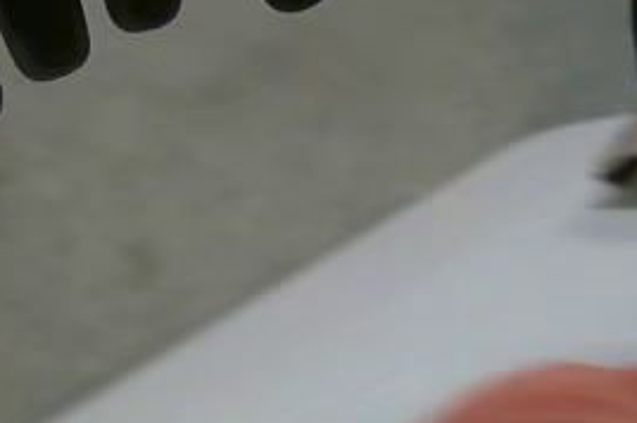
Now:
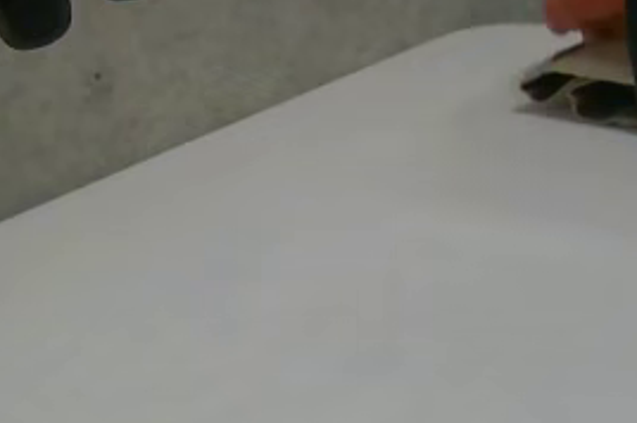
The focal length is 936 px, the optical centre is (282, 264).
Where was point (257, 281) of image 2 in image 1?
out of view
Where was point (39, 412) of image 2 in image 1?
out of view
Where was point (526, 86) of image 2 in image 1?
[604, 175]
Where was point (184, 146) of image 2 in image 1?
[243, 309]
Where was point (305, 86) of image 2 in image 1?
[365, 227]
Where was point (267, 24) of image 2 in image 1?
[313, 169]
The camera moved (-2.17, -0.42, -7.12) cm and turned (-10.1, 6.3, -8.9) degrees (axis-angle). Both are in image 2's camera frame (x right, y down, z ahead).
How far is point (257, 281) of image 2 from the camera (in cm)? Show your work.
Same point in image 1: out of view, so can't triangulate
Estimated depth ≈ 50.2 cm
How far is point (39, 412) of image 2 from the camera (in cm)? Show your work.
Same point in image 1: out of view, so can't triangulate
Estimated depth ≈ 42.5 cm
